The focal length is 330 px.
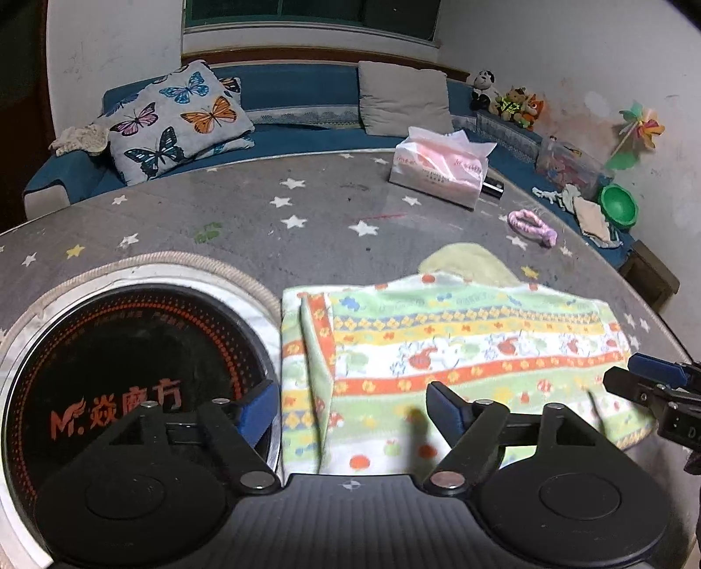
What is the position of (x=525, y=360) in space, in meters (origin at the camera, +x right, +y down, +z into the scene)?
(0.118, 0.036, 0.199)

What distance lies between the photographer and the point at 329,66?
1.386 meters

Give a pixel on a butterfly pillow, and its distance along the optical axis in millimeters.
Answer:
(179, 117), 1014 millimeters

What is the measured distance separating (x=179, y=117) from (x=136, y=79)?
57.5 cm

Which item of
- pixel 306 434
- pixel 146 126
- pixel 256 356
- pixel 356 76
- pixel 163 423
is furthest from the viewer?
pixel 356 76

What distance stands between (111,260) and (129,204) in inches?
4.52

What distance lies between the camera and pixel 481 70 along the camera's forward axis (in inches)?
71.58

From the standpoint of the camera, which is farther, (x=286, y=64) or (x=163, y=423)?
(x=286, y=64)

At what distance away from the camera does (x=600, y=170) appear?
1.217m

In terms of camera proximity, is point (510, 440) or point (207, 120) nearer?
point (510, 440)

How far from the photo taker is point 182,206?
12.66 inches

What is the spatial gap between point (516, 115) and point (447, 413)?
7.423 ft

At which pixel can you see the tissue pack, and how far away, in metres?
(438, 168), 0.373 metres

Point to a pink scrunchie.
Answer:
[532, 223]

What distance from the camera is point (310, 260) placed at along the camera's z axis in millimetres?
280

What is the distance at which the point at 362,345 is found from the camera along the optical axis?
0.199 metres

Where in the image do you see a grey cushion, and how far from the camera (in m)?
(403, 99), 1.526 m

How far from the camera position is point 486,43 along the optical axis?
1.651 meters

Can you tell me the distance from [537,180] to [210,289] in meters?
1.735

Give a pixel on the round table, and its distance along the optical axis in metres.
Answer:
(246,218), 0.313 metres

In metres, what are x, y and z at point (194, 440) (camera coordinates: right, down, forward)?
(-0.051, 0.043, 0.090)

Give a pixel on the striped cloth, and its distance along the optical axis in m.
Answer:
(460, 345), 0.204 m

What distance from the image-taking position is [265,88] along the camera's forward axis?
1331mm
